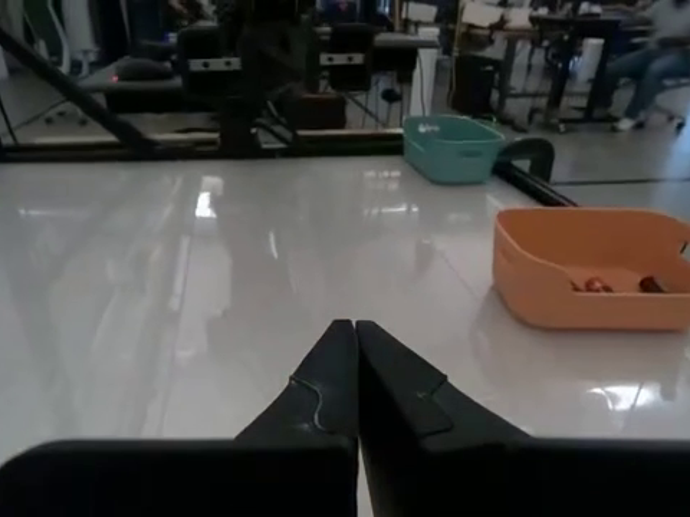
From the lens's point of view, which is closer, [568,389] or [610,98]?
[568,389]

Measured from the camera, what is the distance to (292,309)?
0.361 m

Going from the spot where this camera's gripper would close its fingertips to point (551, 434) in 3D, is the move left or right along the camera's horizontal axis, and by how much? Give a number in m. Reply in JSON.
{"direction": "right", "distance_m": 0.113}

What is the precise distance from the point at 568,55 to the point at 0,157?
4.632m

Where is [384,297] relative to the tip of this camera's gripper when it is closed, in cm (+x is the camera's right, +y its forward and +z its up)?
(3.0, 27.4, -1.3)

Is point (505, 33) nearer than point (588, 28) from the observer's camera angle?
No

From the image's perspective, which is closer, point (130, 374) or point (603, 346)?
point (130, 374)

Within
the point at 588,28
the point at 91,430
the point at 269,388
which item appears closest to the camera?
the point at 91,430

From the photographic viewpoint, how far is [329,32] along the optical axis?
0.451 metres

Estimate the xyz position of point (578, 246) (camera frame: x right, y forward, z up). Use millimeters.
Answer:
(202, 422, 11)

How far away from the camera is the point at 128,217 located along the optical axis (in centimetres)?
49.4

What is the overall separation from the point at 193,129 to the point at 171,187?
277mm

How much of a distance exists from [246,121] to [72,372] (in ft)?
1.602

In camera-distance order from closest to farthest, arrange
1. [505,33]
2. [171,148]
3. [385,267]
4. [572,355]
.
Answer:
[572,355] → [385,267] → [171,148] → [505,33]

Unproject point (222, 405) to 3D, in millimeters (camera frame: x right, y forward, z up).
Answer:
(-73, 270, -87)

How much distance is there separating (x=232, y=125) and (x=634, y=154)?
12.363 feet

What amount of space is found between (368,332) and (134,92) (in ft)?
3.348

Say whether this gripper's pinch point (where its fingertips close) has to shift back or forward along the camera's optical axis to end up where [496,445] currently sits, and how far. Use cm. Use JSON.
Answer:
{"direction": "back", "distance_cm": 6.6}

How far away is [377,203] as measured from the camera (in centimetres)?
56.4

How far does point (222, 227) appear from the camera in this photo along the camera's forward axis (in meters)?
0.484

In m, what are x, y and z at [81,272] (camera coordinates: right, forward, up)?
(-0.232, 0.390, -0.012)

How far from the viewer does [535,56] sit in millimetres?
4682

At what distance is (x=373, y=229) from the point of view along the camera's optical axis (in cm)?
49.8

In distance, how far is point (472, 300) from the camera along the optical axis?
386 millimetres

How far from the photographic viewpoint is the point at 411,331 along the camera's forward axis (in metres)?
0.346

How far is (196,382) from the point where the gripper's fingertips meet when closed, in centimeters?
20.8

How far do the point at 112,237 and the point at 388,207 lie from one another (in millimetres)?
304
